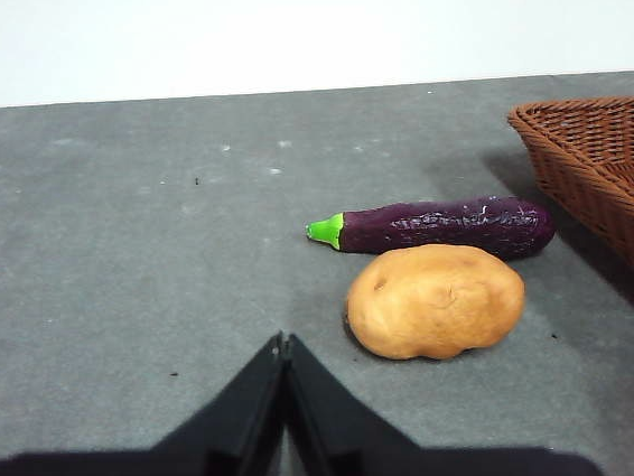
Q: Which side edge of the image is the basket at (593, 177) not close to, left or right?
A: left
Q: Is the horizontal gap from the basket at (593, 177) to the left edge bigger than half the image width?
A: yes
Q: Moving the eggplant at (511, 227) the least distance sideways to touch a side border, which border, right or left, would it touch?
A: right
